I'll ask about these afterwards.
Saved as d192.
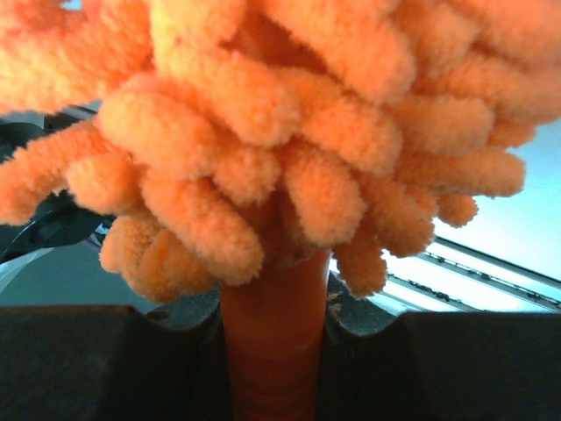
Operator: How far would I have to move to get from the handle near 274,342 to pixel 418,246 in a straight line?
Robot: 1.5 inches
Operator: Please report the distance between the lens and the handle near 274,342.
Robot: 3.1 inches
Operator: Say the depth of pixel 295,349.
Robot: 3.2 inches
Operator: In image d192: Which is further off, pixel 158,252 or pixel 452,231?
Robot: Pixel 452,231
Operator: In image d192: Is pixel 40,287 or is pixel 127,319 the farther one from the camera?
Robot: Pixel 40,287
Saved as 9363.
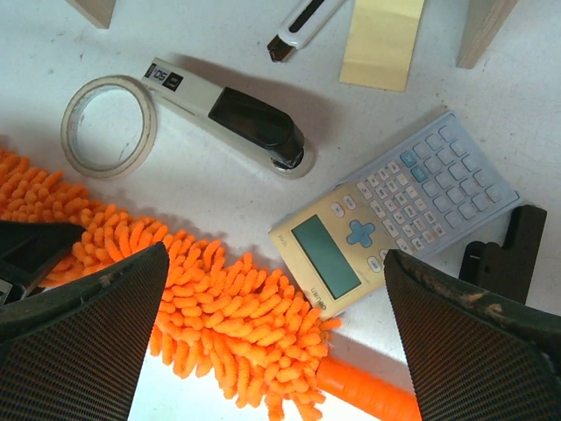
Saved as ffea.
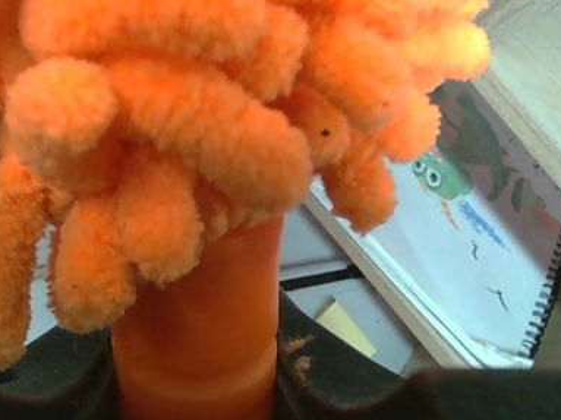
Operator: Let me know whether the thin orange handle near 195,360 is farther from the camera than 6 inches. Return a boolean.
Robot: False
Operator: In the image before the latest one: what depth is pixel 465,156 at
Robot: 9.5 inches
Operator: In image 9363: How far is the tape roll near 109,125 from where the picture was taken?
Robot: 12.5 inches
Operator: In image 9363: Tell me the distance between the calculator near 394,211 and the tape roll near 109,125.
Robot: 10.3 inches
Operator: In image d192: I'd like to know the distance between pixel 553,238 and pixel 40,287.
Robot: 22.0 inches
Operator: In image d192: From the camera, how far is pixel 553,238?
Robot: 10.0 inches
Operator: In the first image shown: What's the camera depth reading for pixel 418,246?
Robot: 2.6 inches
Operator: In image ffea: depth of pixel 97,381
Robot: 2.9 inches
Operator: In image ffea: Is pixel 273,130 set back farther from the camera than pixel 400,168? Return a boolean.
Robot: False
